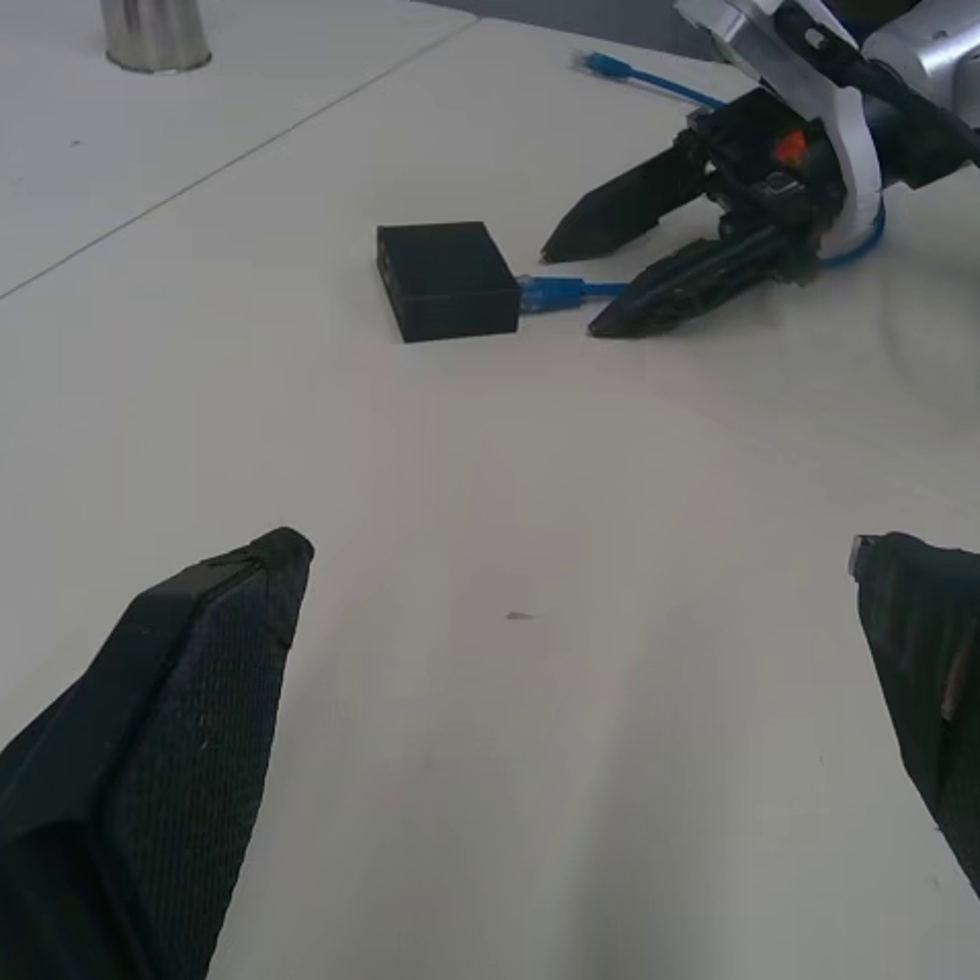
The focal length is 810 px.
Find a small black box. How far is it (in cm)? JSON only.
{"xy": [447, 281], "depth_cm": 29.1}
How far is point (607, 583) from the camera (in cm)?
22.0
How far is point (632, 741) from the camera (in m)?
0.19
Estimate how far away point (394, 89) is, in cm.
46.7
